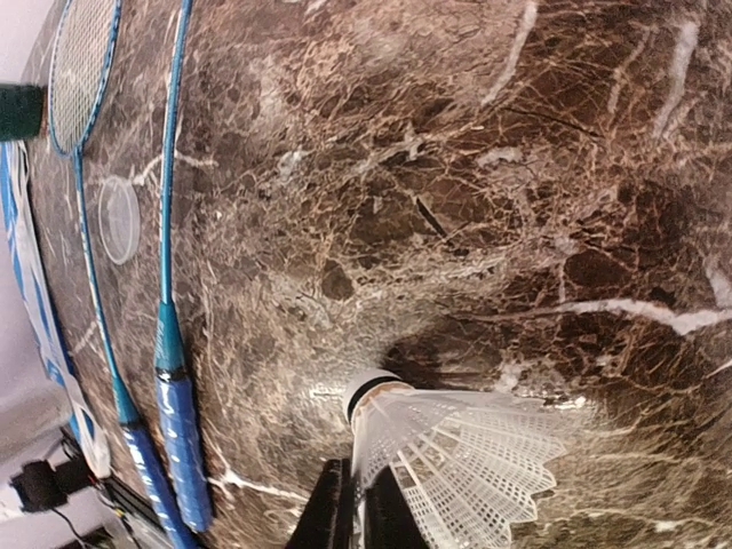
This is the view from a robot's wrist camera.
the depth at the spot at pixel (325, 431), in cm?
It's 18.1 cm away.
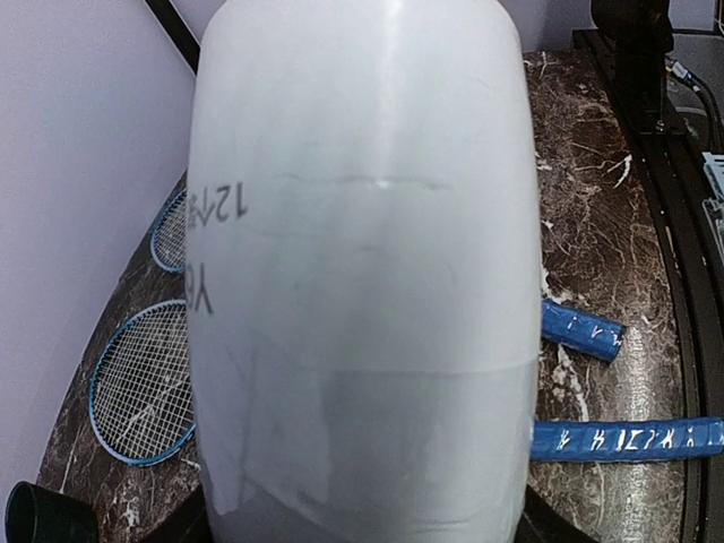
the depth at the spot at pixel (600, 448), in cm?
It's 18.8 cm away.
